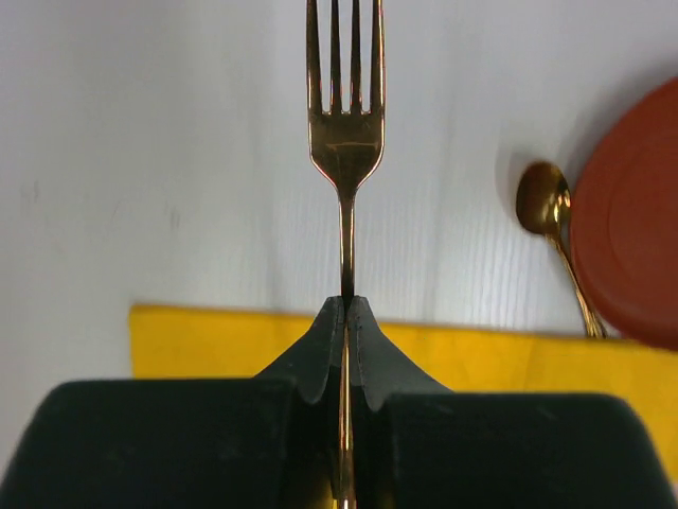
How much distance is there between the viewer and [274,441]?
0.034 metres

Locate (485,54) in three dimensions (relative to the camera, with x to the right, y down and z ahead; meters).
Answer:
(0.082, -0.117, 0.239)

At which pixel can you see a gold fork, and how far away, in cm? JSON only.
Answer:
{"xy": [344, 127], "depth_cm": 14.0}

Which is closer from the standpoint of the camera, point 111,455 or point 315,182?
point 111,455

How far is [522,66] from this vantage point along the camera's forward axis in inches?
9.45

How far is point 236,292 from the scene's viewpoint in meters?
0.269

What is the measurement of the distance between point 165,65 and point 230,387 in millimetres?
260

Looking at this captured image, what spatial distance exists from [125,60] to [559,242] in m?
0.285

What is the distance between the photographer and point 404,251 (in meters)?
0.263

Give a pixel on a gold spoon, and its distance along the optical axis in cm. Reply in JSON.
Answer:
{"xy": [546, 202], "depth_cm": 24.4}

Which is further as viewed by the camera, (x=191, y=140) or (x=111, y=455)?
(x=191, y=140)

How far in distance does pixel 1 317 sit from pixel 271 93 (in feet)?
0.766

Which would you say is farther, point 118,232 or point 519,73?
point 118,232

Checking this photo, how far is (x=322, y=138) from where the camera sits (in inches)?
5.52

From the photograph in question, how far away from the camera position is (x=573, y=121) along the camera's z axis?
24.6 cm

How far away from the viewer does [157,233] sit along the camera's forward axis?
10.30 inches

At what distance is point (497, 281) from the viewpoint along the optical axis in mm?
266

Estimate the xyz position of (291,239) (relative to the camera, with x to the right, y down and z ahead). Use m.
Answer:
(-0.033, -0.010, 0.262)

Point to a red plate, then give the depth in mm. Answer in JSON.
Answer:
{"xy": [636, 212], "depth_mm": 254}

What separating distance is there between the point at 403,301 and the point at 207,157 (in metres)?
0.152
